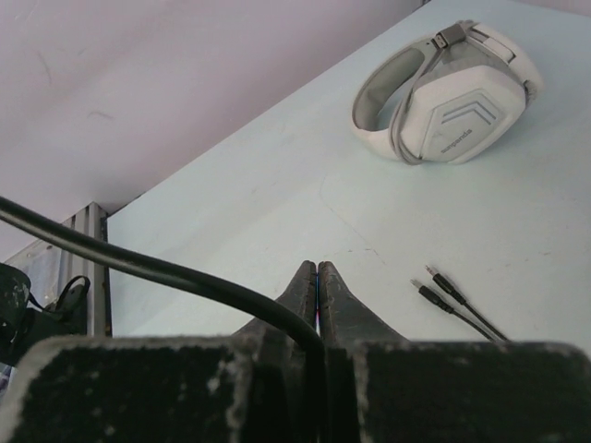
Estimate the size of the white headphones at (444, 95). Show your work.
Physical span ~ 16.1 cm
Edge pixels: (384, 156), (503, 37)
Apparent span = sqrt((503 - 384)**2 + (156 - 37)**2) = 168 px
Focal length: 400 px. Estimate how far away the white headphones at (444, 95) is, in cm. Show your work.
Distance from the camera = focal length * physical span / apparent span = 400 * 16.1 / 168 = 38.3 cm
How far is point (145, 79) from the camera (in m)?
0.64
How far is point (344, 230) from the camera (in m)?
0.43
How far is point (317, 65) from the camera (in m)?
0.74
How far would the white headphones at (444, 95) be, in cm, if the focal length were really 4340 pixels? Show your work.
Distance from the camera = focal length * physical span / apparent span = 4340 * 16.1 / 168 = 415.9 cm
